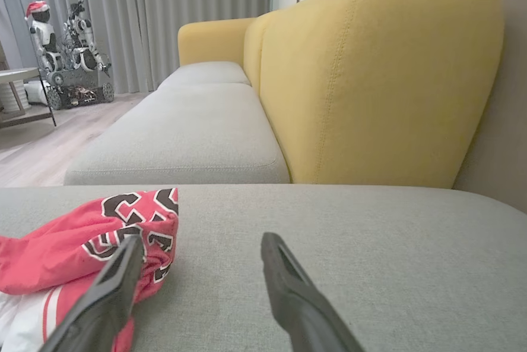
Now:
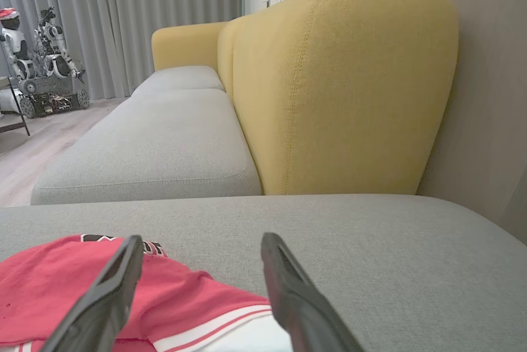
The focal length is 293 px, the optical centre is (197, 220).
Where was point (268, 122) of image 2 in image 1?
[301, 113]
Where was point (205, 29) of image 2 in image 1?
[231, 25]
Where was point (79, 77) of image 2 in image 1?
[105, 71]
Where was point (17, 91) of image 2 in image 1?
[45, 83]
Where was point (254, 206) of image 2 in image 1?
[288, 192]
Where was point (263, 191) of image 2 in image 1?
[292, 181]
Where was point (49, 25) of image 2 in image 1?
[78, 18]
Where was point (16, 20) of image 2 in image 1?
[46, 13]
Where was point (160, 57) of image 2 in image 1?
[186, 52]
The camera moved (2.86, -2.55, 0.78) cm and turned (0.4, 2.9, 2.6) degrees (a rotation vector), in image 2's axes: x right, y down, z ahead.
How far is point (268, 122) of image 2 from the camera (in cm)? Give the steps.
Match in image 1: (301, 113)
Lens distortion: small
Corrected for the turn = (301, 113) rotated by (-0.4, -2.9, -2.6) degrees = (280, 113)
Parallax in x = 280 - 268 = 12 px
Pixels from centre = 280 - 197 = 83 px
Depth = (focal length · move right - pixels from centre · move ahead) / parallax = (293 · 2.86 - 83 · 0.78) / 12 = (837.98 - 64.74) / 12 = 773.24 / 12 = 64.4 cm
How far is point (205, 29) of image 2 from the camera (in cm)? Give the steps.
Match in image 1: (231, 25)
Lens distortion: small
Corrected for the turn = (231, 25) rotated by (-0.4, -2.9, -2.6) degrees = (207, 28)
Parallax in x = 207 - 205 = 2 px, too small to triangulate
Estimated depth ≈ 251.4 cm
